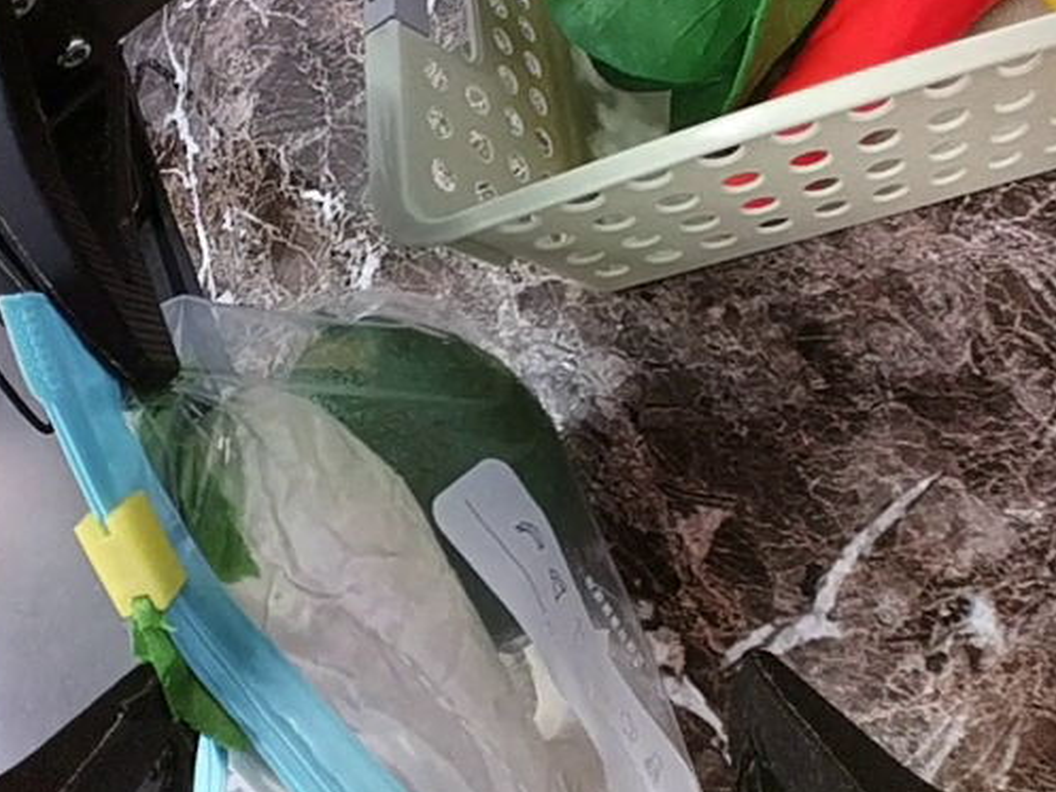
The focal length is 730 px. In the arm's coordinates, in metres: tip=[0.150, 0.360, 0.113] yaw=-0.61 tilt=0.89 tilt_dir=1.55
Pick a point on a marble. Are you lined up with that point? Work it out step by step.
Marble: pixel (867, 449)
Where the gripper would land if it went straight down: (464, 697)
Error right in the picture ≈ 0.049 m
Error up in the picture ≈ 0.039 m
Picture right, in the arm's axes = (cos(yaw), sin(yaw)) = (cos(-0.61), sin(-0.61)) = (0.820, -0.573)
Picture up, in the arm's axes = (-sin(yaw), cos(yaw)) = (0.573, 0.820)
Move = error right * picture right + error up * picture up = 0.049 * (0.820, -0.573) + 0.039 * (0.573, 0.820) = (0.063, 0.004) m
New position = tip + move = (0.150, 0.360) + (0.063, 0.004) = (0.213, 0.364) m
Distance to move = sqrt(0.063^2 + 0.004^2) = 0.063 m
Lined up (within 0.02 m)? 0.063 >= 0.02, so no
